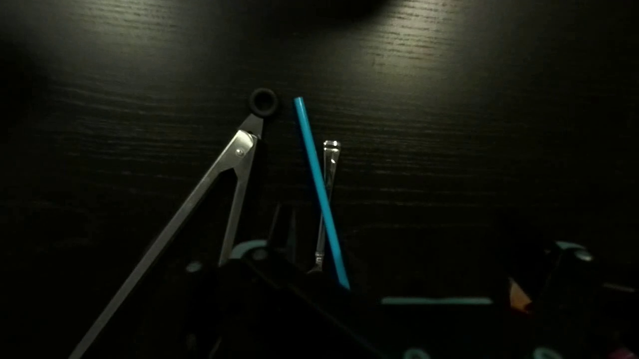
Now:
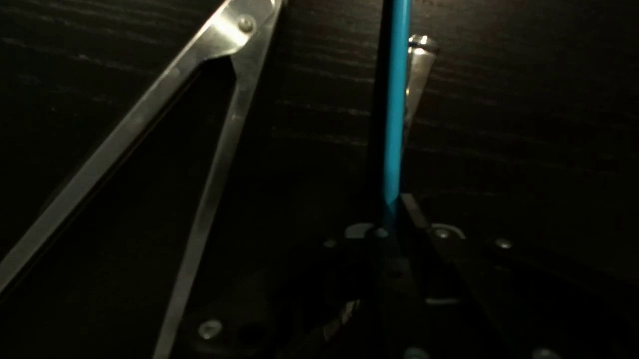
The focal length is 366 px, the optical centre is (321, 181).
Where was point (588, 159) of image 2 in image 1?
[454, 197]
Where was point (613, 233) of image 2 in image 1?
[487, 242]
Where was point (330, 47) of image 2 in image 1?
[286, 154]
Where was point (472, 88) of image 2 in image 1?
[370, 165]
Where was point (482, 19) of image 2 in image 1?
[367, 129]
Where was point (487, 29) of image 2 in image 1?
[372, 133]
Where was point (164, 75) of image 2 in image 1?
[202, 181]
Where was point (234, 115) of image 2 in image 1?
[237, 198]
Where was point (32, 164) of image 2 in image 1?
[133, 234]
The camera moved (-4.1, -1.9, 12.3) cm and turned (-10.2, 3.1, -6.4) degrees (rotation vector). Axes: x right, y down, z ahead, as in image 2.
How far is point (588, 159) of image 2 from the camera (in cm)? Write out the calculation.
Same point in image 1: (454, 197)
Lens distortion: small
Without the rotation = (454, 197) rotated by (10.2, -3.1, 6.4) degrees = (434, 145)
Parallax in x = 434 - 588 = -154 px
Pixels from centre = 434 - 321 = 113 px
Depth = (focal length × move right - pixels from centre × move ahead) / parallax = (366 × (-4.1) - 113 × 12.3) / (-154) = (-1500.6 - 1389.9) / (-154) = -2890.5 / (-154) = 18.8 cm
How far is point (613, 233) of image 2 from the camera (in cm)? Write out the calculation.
Same point in image 1: (487, 242)
Lens distortion: small
Without the rotation = (487, 242) rotated by (10.2, -3.1, 6.4) degrees = (457, 192)
Parallax in x = 457 - 613 = -156 px
Pixels from centre = 457 - 321 = 136 px
Depth = (focal length × move right - pixels from centre × move ahead) / parallax = (366 × (-4.1) - 136 × 12.3) / (-156) = (-1500.6 - 1672.8) / (-156) = -3173.4 / (-156) = 20.3 cm
